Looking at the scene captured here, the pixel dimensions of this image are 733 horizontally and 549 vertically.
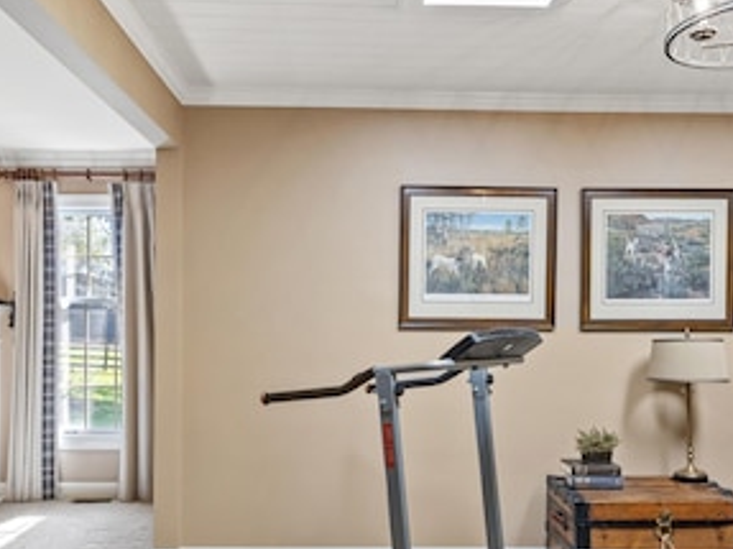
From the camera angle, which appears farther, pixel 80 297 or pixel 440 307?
pixel 80 297

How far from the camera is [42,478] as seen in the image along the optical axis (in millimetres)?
5322

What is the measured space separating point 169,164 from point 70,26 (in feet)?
5.10

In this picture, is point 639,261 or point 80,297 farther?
point 80,297

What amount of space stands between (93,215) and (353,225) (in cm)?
263

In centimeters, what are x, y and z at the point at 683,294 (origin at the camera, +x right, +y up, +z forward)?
(166, -12, 400)

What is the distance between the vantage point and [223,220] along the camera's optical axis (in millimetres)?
3933

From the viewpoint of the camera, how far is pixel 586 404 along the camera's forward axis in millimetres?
3959

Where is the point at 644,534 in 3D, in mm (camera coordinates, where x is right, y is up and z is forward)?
(1249, -1176, 3341)

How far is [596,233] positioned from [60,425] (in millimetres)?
3951

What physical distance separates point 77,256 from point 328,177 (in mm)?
2625

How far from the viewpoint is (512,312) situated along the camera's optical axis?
3.97 meters

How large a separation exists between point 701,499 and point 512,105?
6.94 feet

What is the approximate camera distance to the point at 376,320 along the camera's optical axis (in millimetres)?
3959

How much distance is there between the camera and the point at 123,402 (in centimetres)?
548

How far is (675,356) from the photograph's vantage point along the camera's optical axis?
3656 mm

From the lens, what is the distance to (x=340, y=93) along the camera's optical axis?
3.92m

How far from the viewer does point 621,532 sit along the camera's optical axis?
11.0 ft

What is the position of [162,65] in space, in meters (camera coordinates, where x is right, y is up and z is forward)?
(-0.92, 0.93, 3.43)

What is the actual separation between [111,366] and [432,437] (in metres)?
2.83

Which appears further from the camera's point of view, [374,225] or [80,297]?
[80,297]
